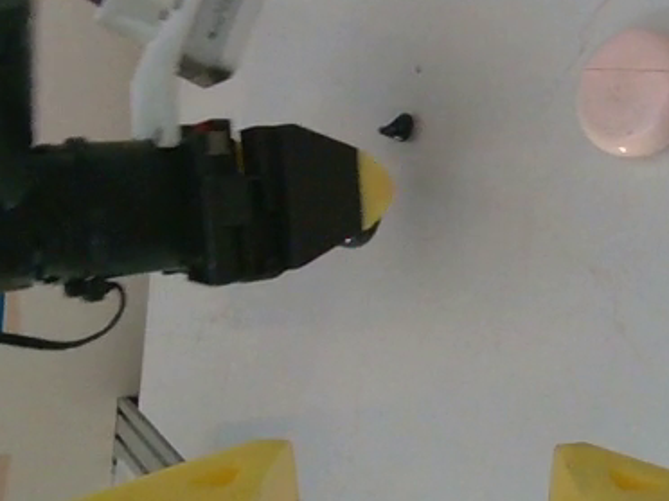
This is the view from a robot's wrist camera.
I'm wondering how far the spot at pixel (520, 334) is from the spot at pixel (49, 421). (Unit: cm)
about 65.5 cm
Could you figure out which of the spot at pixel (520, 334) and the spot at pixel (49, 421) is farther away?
the spot at pixel (49, 421)
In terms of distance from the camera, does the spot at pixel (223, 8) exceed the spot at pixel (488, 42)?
no
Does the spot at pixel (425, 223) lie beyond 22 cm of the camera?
yes
